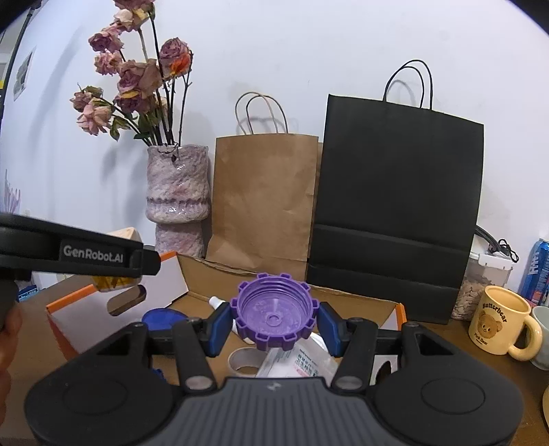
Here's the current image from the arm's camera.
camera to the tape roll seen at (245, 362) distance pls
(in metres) 0.246 metres.
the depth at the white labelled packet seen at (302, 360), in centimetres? 19.2 centimetres.
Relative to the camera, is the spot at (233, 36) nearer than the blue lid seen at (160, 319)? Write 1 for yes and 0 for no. 0
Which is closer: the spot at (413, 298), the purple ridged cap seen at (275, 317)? The purple ridged cap seen at (275, 317).
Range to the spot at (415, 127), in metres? 0.293 metres.
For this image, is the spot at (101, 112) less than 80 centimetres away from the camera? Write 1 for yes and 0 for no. 1
